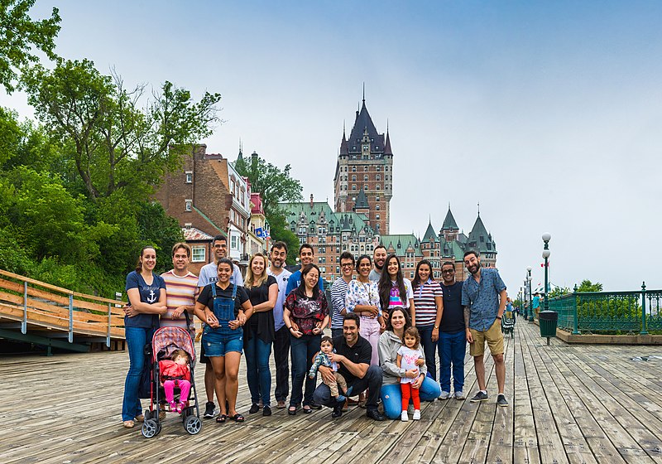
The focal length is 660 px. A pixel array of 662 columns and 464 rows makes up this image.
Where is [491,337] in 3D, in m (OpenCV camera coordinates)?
(1.98, 1.31, 8.22)

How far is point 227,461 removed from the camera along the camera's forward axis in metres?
5.32

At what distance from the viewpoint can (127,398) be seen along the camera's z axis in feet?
22.3

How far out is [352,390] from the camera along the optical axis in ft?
24.0

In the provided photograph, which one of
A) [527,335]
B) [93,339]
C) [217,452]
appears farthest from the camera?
[527,335]

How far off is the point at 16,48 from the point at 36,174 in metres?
9.17

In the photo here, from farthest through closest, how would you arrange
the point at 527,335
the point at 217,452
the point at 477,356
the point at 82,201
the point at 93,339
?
the point at 82,201 → the point at 527,335 → the point at 93,339 → the point at 477,356 → the point at 217,452

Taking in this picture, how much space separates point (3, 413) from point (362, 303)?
443cm

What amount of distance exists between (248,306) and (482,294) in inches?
120

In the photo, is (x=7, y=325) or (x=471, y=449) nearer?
(x=471, y=449)

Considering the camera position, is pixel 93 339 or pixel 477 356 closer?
pixel 477 356

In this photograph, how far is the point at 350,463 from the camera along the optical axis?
5293 mm

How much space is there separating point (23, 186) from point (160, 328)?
25.7 meters

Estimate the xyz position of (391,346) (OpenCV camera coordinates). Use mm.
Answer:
(699, 1317, 7621)

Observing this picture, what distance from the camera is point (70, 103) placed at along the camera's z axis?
99.9 ft

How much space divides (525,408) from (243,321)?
3590 millimetres

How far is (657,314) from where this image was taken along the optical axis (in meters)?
17.9

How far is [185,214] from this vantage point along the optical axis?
49.9 m

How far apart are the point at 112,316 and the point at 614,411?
14403 millimetres

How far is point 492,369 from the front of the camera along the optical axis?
42.7 feet

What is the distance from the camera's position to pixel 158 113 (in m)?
32.7

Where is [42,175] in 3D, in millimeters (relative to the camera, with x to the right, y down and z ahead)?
(-12551, -2467, 28859)

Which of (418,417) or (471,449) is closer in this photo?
(471,449)
